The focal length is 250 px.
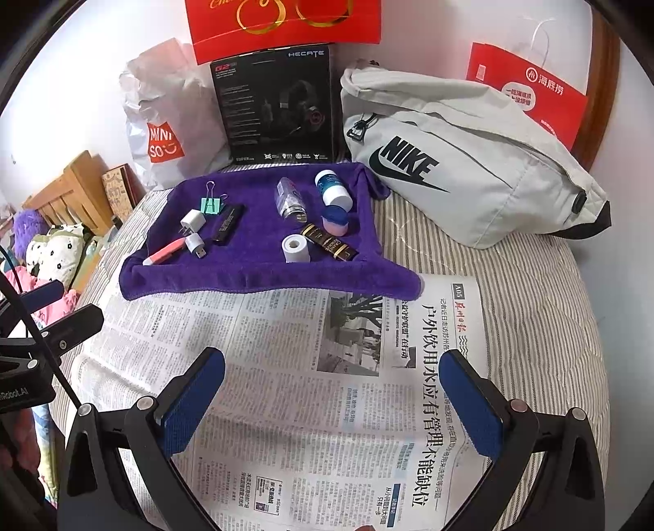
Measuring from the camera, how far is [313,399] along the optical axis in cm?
21.1

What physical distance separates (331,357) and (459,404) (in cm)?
16.5

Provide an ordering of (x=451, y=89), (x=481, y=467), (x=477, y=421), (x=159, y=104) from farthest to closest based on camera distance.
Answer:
(x=159, y=104)
(x=451, y=89)
(x=481, y=467)
(x=477, y=421)

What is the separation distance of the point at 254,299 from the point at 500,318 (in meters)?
0.290

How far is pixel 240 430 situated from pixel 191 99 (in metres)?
0.490

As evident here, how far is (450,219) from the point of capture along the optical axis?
0.980 feet

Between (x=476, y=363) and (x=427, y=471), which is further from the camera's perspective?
(x=476, y=363)

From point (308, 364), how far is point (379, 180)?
0.291 metres

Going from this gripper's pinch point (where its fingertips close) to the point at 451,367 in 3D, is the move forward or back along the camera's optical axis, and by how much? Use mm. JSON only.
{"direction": "back", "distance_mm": 36}

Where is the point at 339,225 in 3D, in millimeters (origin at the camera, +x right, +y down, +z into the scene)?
(8, -64, 301)

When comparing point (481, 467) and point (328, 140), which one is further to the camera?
point (328, 140)

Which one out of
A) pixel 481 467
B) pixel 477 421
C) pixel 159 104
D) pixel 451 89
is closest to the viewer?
pixel 477 421

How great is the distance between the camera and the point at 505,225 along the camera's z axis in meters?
0.254

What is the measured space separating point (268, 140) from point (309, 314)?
0.339 metres

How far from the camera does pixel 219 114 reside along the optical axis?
0.370 m

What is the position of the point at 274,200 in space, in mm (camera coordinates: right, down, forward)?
(-87, -116, 358)

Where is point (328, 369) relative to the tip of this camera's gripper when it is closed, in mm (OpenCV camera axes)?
(-5, 51, 99)

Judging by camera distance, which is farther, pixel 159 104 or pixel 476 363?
pixel 159 104

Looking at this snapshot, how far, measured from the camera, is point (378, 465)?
0.550 feet

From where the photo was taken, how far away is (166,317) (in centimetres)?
26.4

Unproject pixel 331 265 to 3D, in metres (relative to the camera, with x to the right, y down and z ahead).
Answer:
(-0.001, -0.013, 0.253)

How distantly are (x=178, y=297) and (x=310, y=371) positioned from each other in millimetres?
195

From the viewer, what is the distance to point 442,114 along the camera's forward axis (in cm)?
25.6

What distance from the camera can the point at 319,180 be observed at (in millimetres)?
350

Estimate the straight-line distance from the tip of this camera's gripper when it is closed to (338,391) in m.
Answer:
0.109

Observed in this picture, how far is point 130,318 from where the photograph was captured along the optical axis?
262mm

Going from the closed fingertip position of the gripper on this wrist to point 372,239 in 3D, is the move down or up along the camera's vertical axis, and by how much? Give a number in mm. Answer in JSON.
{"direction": "up", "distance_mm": 80}
